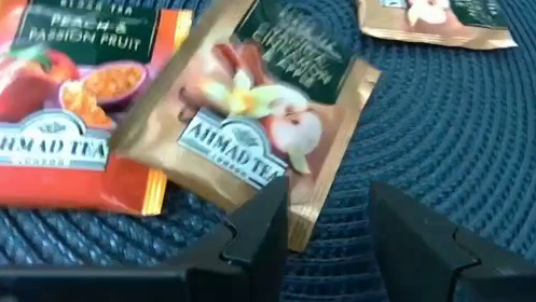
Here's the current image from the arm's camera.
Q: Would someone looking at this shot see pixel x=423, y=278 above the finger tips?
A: No.
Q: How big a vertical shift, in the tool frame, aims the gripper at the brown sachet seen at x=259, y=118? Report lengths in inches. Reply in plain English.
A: It's 0.9 inches up.
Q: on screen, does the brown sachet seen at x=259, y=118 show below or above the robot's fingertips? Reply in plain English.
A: The brown sachet seen at x=259, y=118 appears above the robot's fingertips in the picture.
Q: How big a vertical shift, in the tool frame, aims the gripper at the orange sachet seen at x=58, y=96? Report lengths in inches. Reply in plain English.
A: It's 1.2 inches up.
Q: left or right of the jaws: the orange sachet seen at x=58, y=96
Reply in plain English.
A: Left, I think.
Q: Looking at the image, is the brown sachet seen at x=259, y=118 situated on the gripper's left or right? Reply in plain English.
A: left
